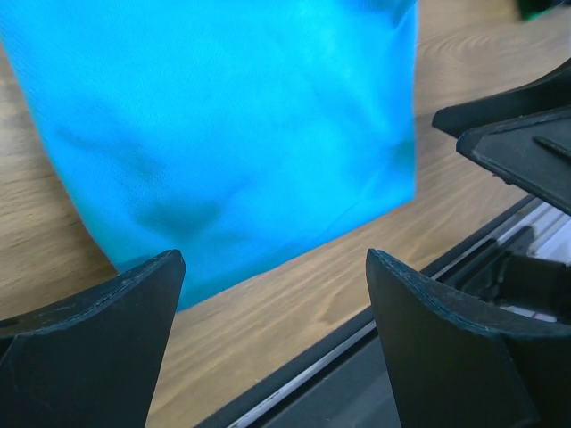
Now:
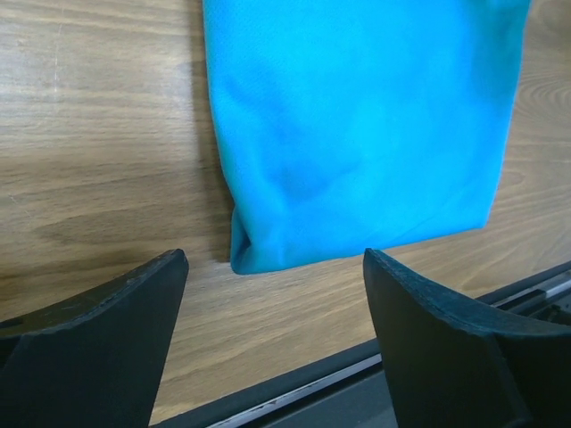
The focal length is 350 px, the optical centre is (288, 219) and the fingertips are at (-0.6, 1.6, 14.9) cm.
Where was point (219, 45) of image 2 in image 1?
[36, 92]
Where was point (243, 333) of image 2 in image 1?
[170, 376]
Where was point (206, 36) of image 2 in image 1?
[19, 84]
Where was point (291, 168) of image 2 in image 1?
[168, 204]
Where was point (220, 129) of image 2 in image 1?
[68, 181]
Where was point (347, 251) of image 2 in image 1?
[265, 266]
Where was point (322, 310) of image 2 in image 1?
[257, 328]
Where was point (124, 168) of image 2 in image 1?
out of view
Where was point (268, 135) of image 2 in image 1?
[128, 176]
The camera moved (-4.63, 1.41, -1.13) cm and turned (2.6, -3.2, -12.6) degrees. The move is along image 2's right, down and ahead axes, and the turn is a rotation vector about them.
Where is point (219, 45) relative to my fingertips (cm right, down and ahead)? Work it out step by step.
Match in image 1: (36, 92)
Lens distortion: small
Corrected for the turn = (36, 92) rotated by (-2.6, 3.2, 12.6) degrees = (98, 67)
Disparity in x = 98 − 219 = -121 px
Pixels from centre = 98 − 288 = -190 px
Depth = (focal length × move right − pixels from centre × move ahead) / disparity = (350 × (-4.63) − (-190) × (-1.13)) / (-121) = (-1620.5 − 214.7) / (-121) = -1835.2 / (-121) = 15.2 cm
Right of the camera = (x − centre x) × depth / focal length = (219 − 288) × 15.2 / 350 = -3.0 cm
Down from the camera = (y − centre y) × depth / focal length = (45 − 219) × 15.2 / 350 = -7.6 cm
Offset = (right, down, depth) − fingertips = (-3.0, -7.6, 15.2) − (-0.6, 1.6, 14.9) = (-2.4, -9.2, 0.3) cm
Between the fingers? no
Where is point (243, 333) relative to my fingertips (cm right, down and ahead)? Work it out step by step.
Match in image 1: (170, 376)
Lens distortion: small
Corrected for the turn = (170, 376) rotated by (-2.6, 3.2, 12.6) degrees = (156, 364)
Disparity in x = 156 − 243 = -87 px
Pixels from centre = 156 − 288 = -132 px
Depth = (focal length × move right − pixels from centre × move ahead) / disparity = (350 × (-4.63) − (-132) × (-1.13)) / (-87) = (-1620.5 − 149.16) / (-87) = -1769.66 / (-87) = 20.3 cm
Right of the camera = (x − centre x) × depth / focal length = (243 − 288) × 20.3 / 350 = -2.6 cm
Down from the camera = (y − centre y) × depth / focal length = (333 − 219) × 20.3 / 350 = 6.6 cm
Offset = (right, down, depth) − fingertips = (-2.6, 6.6, 20.3) − (-0.6, 1.6, 14.9) = (-2.0, 5.0, 5.4) cm
Between the fingers? no
